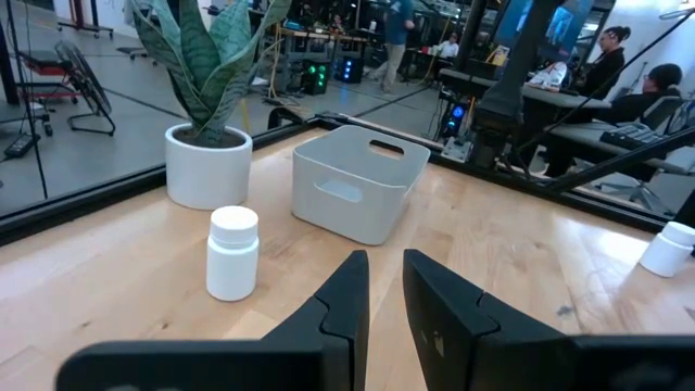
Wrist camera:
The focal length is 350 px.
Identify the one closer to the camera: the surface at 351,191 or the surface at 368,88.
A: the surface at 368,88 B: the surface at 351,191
B

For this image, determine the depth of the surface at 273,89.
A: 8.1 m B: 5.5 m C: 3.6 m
C

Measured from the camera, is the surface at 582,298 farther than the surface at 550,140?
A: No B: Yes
A

